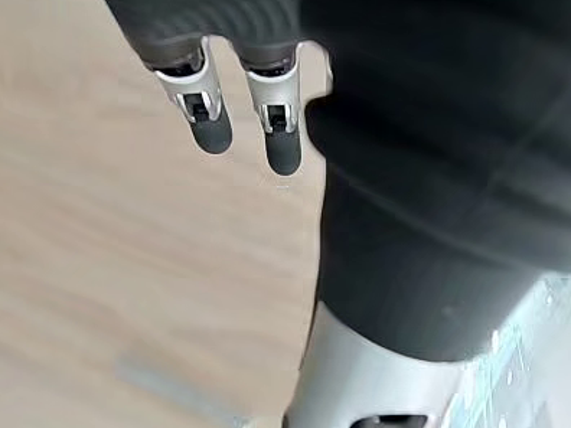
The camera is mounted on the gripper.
If I'm looking through this camera, how far away is the surface at 388,362 (centimeters)?
7.6 centimetres
How far is it from the surface at 105,94 over to the surface at 382,232 (centimeters)?
43.4 centimetres
Calculate the distance from the surface at 231,343 to the surface at 31,94. [centimeters]
31.5 centimetres
Estimate the camera's range to the surface at 61,216. [centimeters]
51.0 centimetres
How far away does the surface at 31,94 sit from the point where this was shot (centimeters)?
48.4 centimetres
Which is nearer in depth, the surface at 105,94 or the surface at 382,232?
the surface at 382,232
